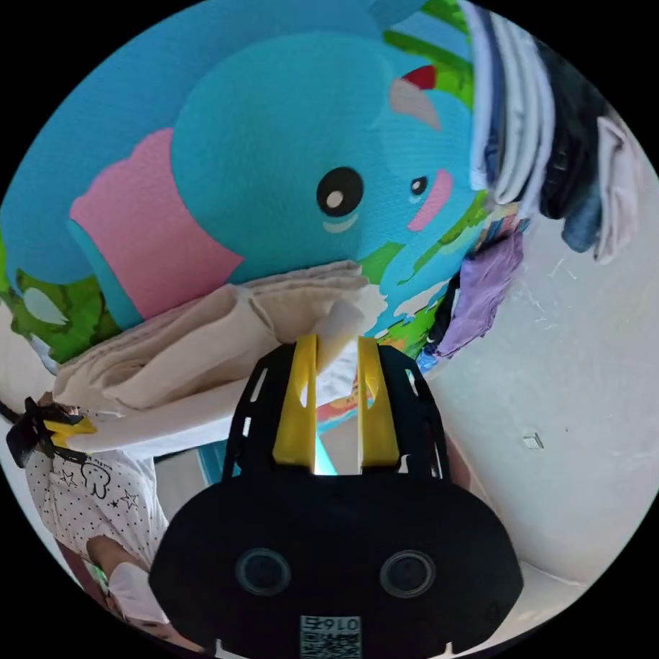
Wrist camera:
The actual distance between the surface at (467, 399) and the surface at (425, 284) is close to 53.8 in.
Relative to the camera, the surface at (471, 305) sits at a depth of 19.4 in.
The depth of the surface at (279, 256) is 8.8 in.
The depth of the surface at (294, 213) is 7.6 in.
